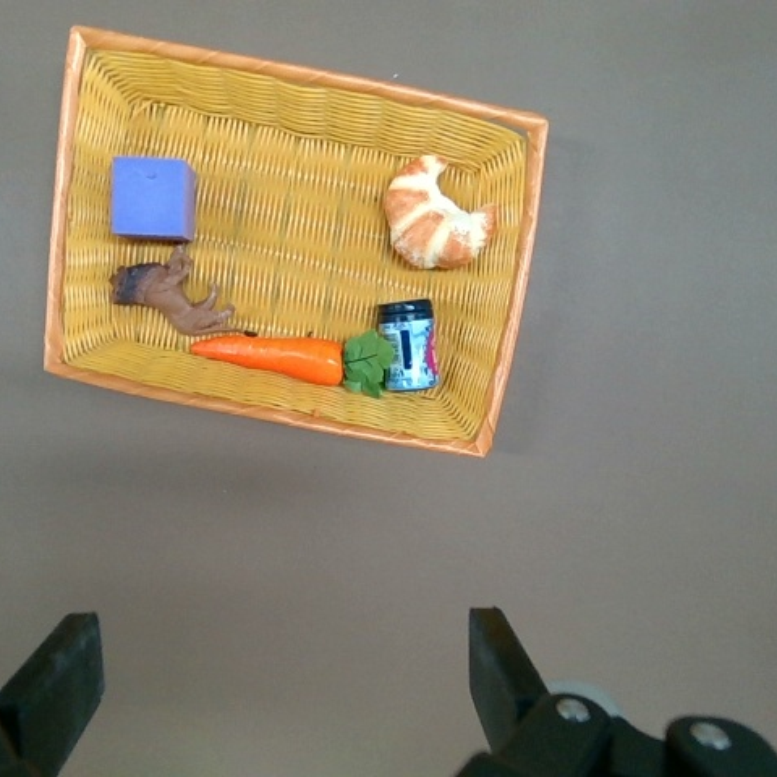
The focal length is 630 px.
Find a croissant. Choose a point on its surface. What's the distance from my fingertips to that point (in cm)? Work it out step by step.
Where the fingertips would meet: at (287, 619), depth ≈ 16.4 cm
Croissant: at (434, 233), depth ≈ 52.7 cm
Forward = object depth - fingertip depth = 52.7 - 16.4 = 36.3 cm
Right of the fingertips ≈ 10.0 cm
Down from the fingertips ≈ -19.2 cm
Distance = √(forward² + right² + down²) = √(36.3² + 10.0² + (-19.2)²) = 42.3 cm
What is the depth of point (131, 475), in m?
0.608
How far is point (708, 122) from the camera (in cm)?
56.0
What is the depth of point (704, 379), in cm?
59.0
